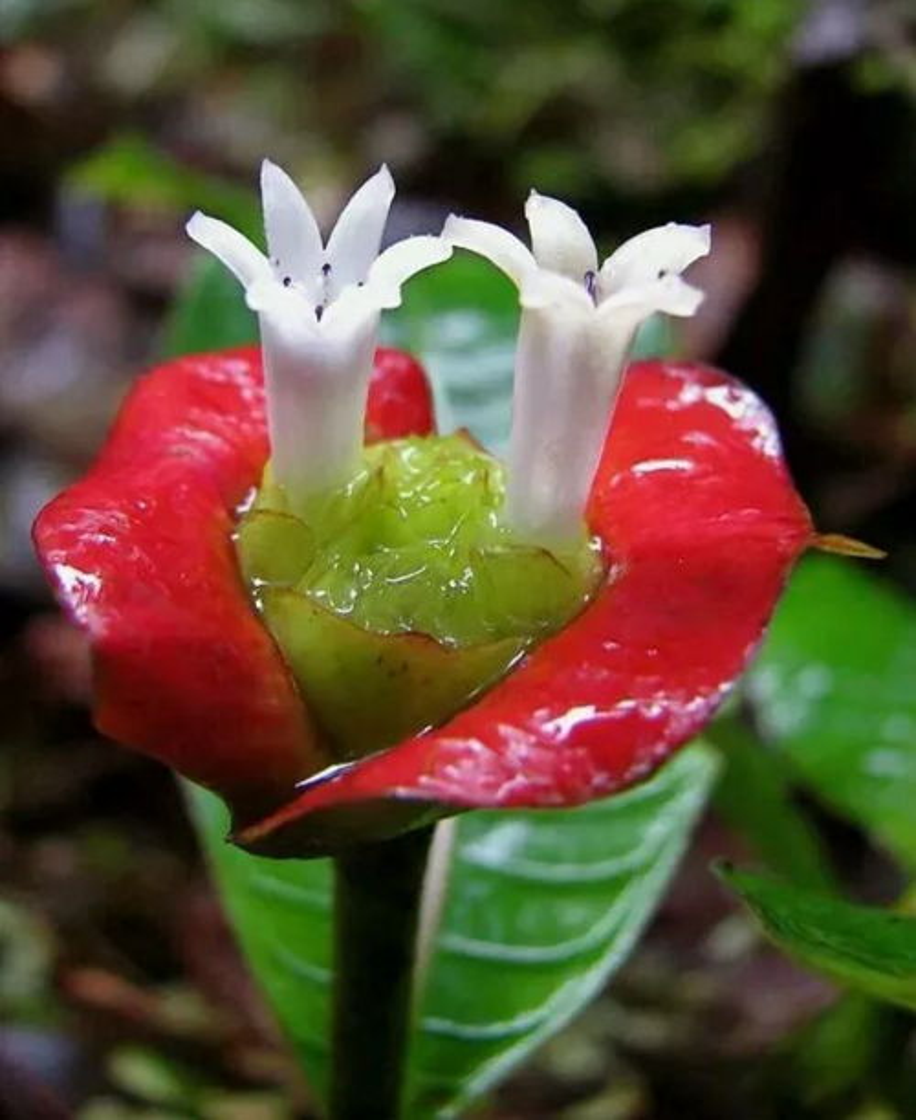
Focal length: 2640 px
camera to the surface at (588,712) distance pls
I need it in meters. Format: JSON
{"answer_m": 0.140}
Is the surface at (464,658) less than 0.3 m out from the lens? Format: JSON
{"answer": true}
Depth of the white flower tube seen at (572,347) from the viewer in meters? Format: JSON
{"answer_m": 0.151}
